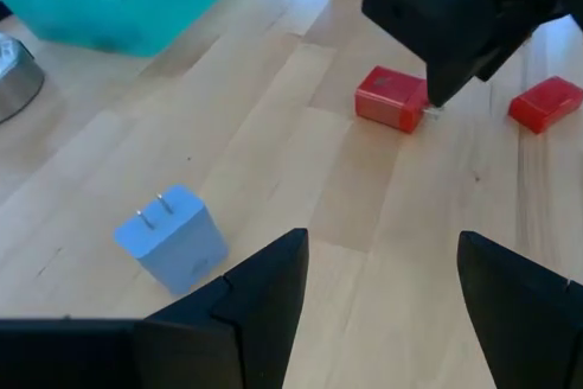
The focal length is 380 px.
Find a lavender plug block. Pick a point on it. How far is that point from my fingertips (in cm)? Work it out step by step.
Where the fingertips would meet: at (381, 246), depth: about 11.0 cm
Lavender plug block: at (175, 237), depth: about 21.2 cm
Forward = object depth - fingertip depth = 21.2 - 11.0 = 10.2 cm
Right of the fingertips: about -10.4 cm
Down from the fingertips: about 1.3 cm
Distance = sqrt(forward^2 + right^2 + down^2) = sqrt(10.2^2 + (-10.4)^2 + 1.3^2) = 14.6 cm
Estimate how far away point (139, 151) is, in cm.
32.6
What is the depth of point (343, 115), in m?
0.349
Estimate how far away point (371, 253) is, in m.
0.259
